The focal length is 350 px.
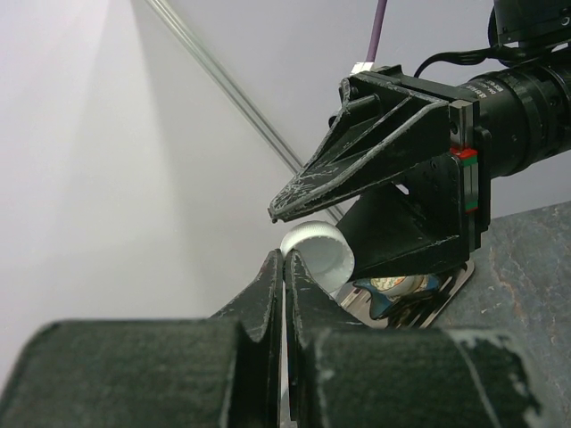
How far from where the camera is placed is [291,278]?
4.42 inches

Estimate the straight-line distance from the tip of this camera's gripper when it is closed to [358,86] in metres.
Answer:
0.121

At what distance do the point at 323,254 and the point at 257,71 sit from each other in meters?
0.766

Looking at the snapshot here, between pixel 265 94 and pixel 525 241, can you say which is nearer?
pixel 525 241

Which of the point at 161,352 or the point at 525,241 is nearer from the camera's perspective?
the point at 161,352

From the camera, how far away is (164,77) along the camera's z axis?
785 mm

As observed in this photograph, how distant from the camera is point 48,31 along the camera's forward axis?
66.0 cm

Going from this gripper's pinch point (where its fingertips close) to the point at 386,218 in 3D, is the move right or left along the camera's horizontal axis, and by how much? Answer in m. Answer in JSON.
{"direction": "right", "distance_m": 0.053}

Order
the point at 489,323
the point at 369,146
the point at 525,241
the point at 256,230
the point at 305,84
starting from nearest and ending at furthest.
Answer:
1. the point at 369,146
2. the point at 489,323
3. the point at 525,241
4. the point at 305,84
5. the point at 256,230

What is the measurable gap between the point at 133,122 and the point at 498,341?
79.0 centimetres

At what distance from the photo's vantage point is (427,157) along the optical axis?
145 mm

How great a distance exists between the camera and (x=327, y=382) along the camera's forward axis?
0.103 feet

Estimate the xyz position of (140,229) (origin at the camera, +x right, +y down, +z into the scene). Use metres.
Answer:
(-0.289, 0.028, 0.674)

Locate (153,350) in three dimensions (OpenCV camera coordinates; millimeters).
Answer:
(-13, 13, 33)

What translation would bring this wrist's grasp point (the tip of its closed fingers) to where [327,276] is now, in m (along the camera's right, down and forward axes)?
(0.018, 0.008, 0.002)

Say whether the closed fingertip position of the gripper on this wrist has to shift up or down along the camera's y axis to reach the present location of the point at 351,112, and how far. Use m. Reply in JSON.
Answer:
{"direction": "up", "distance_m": 0.073}

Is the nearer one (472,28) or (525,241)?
(472,28)

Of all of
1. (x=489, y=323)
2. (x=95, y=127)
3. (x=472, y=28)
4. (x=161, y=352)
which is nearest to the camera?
(x=161, y=352)

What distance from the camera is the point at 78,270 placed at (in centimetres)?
59.6

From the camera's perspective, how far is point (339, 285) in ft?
0.498

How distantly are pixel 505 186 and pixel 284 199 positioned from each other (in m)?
0.677

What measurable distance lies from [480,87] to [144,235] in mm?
633

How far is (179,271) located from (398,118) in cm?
62.5

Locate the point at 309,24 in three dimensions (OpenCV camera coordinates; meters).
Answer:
(0.037, -0.377, 0.687)

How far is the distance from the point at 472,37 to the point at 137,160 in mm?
646

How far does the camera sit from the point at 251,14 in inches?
29.13

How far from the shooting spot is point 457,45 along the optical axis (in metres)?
0.581
